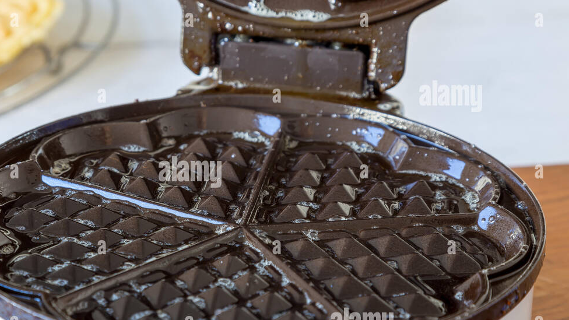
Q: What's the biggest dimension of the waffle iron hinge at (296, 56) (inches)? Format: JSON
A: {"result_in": 3.4}
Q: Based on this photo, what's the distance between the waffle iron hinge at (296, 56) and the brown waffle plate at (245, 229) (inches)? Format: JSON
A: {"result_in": 3.8}
